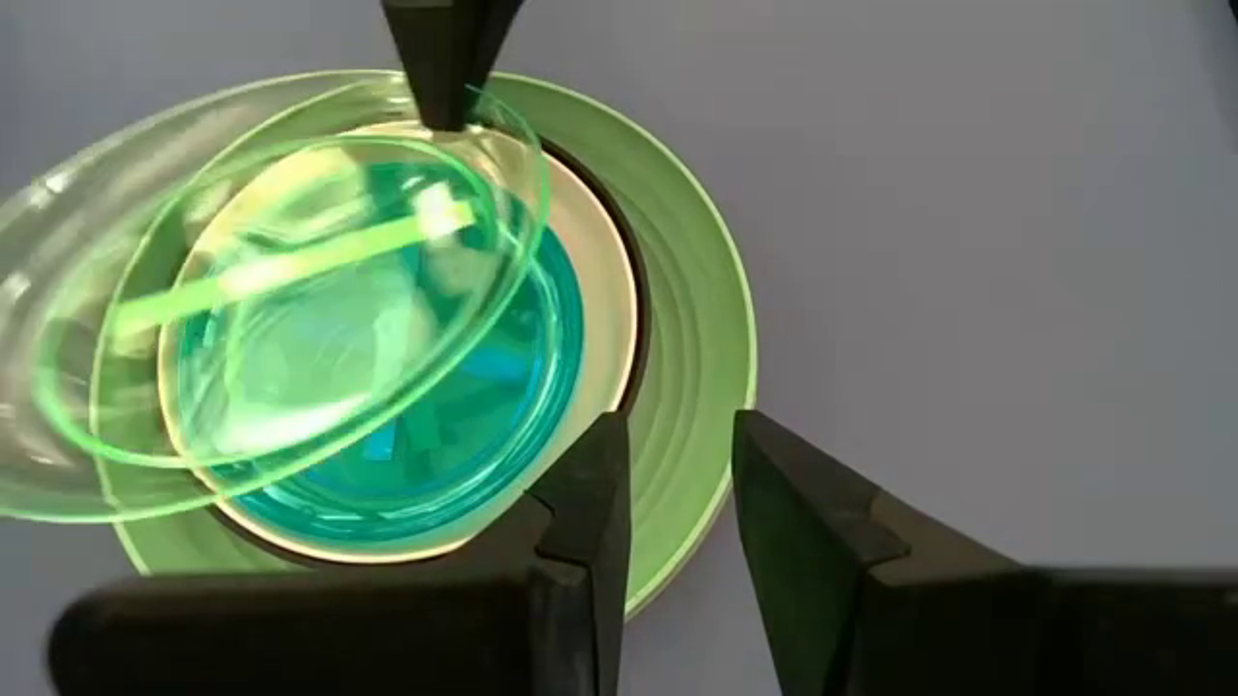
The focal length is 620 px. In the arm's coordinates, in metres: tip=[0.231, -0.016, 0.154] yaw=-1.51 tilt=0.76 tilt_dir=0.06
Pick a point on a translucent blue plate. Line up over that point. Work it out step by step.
Translucent blue plate: pixel (501, 418)
Going straight down, the gripper lands at: (647, 535)
Error right in the image ≈ -0.059 m
Error up in the image ≈ 0.048 m
Image right, in the arm's axes = (cos(yaw), sin(yaw)) = (cos(-1.51), sin(-1.51)) = (0.061, -0.998)
Image up, in the arm's axes = (-sin(yaw), cos(yaw)) = (0.998, 0.061)
Move = error right · image right + error up · image up = -0.059 · (0.061, -0.998) + 0.048 · (0.998, 0.061) = (0.044, 0.062) m
Goal = tip + move = (0.231, -0.016) + (0.044, 0.062) = (0.275, 0.046) m
Distance to move = √(0.044² + 0.062²) = 0.076 m
Lined up to begin with (within 0.02 m)? 0.076 ≥ 0.02, so no
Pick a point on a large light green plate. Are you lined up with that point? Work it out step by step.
Large light green plate: pixel (676, 331)
Going straight down, the gripper lands at: (647, 535)
Error right in the image ≈ 0.013 m
Error up in the image ≈ 0.084 m
Image right, in the arm's axes = (cos(yaw), sin(yaw)) = (cos(-1.51), sin(-1.51)) = (0.061, -0.998)
Image up, in the arm's axes = (-sin(yaw), cos(yaw)) = (0.998, 0.061)
Move = error right · image right + error up · image up = 0.013 · (0.061, -0.998) + 0.084 · (0.998, 0.061) = (0.085, -0.008) m
Goal = tip + move = (0.231, -0.016) + (0.085, -0.008) = (0.316, -0.024) m
Distance to move = √(0.085² + (-0.008)²) = 0.085 m
Lined up (within 0.02 m)? 0.085 ≥ 0.02, so no
